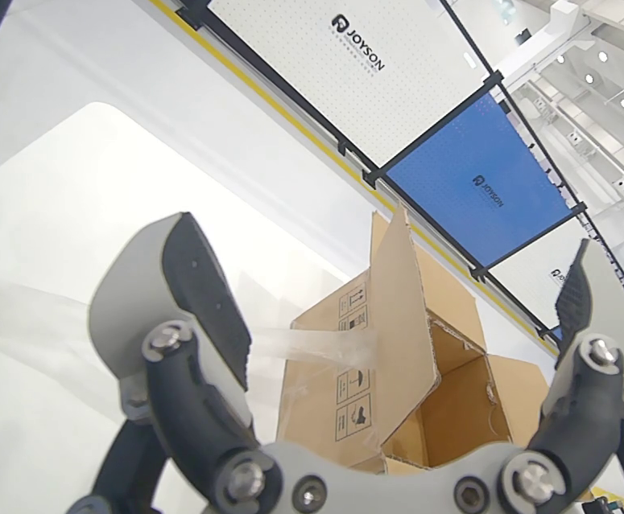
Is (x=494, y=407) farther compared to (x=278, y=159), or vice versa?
(x=278, y=159)

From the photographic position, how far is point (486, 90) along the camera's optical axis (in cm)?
225.3

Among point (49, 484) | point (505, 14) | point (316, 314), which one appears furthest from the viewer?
point (505, 14)

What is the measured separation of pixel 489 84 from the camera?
7.307ft

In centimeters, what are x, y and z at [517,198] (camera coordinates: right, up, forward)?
(160.6, 45.5, 277.3)

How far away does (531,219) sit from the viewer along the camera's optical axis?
9.511ft

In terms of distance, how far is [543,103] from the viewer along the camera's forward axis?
6.02 metres

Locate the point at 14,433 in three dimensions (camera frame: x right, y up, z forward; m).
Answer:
(-0.227, -0.136, 0.339)

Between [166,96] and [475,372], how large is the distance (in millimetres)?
1664

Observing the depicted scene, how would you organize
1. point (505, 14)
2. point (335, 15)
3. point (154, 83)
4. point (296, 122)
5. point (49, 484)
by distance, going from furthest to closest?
point (505, 14) > point (296, 122) > point (335, 15) > point (154, 83) > point (49, 484)

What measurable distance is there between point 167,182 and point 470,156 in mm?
2490

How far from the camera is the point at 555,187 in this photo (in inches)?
105.06

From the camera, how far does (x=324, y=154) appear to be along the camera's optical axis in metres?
2.47

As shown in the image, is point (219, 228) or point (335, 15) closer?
point (219, 228)

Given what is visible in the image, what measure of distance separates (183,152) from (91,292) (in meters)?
1.30

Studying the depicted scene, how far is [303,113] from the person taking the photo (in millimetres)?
2561

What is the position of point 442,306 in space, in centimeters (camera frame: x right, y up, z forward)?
(21.1, -8.2, 60.7)

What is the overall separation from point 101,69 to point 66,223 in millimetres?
1376

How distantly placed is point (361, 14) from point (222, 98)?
3.036 feet

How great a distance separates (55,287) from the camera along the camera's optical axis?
0.42m

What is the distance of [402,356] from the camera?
0.34 m

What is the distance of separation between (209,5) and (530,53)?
221.17 inches
